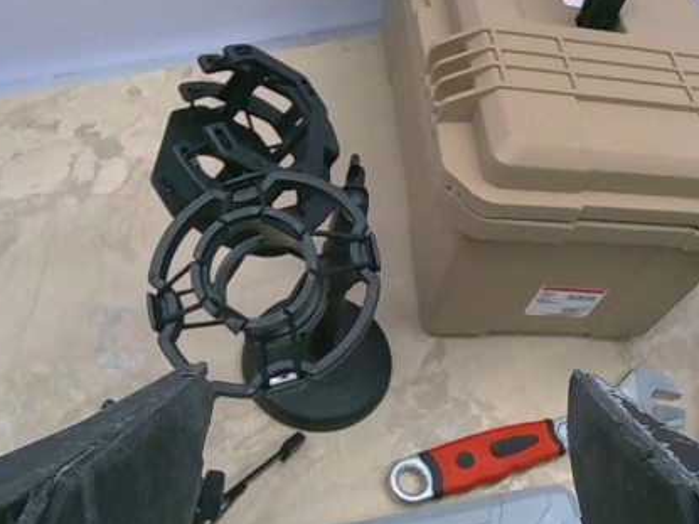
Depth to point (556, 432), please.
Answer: 52.4 cm
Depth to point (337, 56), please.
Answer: 76.5 cm
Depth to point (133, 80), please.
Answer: 69.4 cm
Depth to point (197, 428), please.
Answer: 14.1 cm
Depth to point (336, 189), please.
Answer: 32.0 cm
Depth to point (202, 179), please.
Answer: 34.0 cm
